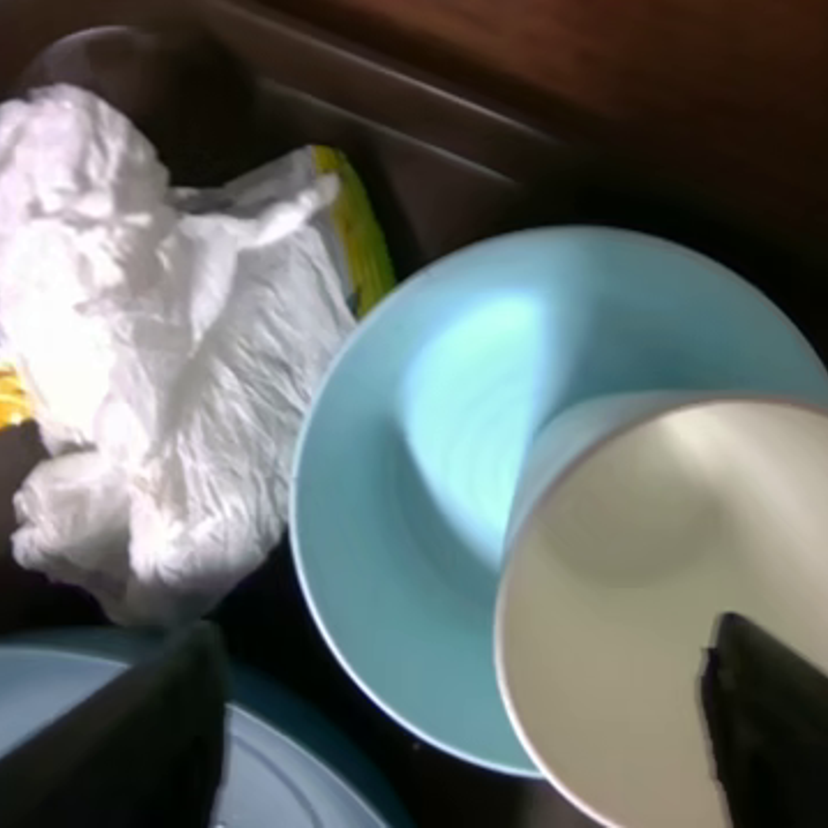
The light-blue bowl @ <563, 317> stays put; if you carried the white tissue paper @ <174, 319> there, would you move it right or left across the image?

right

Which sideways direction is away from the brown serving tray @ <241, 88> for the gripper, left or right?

right

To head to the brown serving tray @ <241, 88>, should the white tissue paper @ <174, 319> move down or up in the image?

up

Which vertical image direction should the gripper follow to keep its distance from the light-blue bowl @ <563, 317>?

down

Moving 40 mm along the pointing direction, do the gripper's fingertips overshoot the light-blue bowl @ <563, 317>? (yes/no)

no

